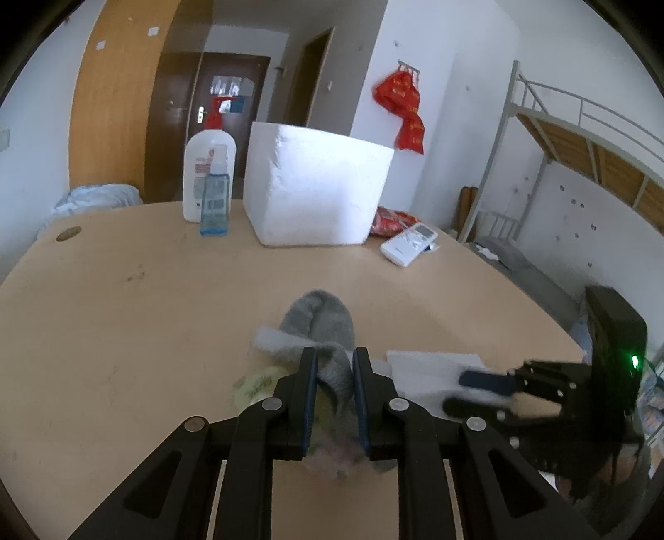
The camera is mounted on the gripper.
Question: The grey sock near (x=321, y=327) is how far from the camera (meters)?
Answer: That's 0.19m.

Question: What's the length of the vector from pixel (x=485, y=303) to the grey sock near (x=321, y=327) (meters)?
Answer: Straight line: 0.29m.

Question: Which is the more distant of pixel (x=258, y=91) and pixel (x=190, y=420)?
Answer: I think pixel (x=258, y=91).

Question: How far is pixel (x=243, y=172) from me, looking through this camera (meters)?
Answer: It's roughly 3.50m from the lens.

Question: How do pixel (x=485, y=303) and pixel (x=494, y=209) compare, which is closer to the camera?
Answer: Pixel (x=485, y=303) is closer.

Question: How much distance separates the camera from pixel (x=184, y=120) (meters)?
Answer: 2.30m, roughly.

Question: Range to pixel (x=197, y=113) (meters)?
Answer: Depth: 2.62m.

